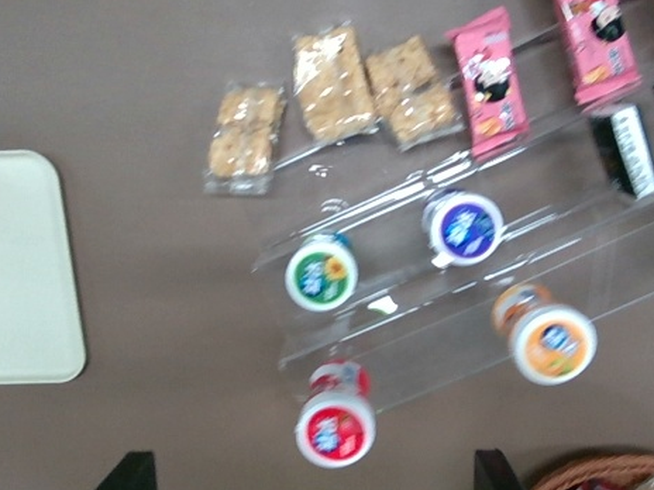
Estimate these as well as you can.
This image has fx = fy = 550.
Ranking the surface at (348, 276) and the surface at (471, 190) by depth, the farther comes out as the surface at (471, 190).
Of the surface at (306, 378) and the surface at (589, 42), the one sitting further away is the surface at (306, 378).
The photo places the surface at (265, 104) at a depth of 55.3 centimetres.
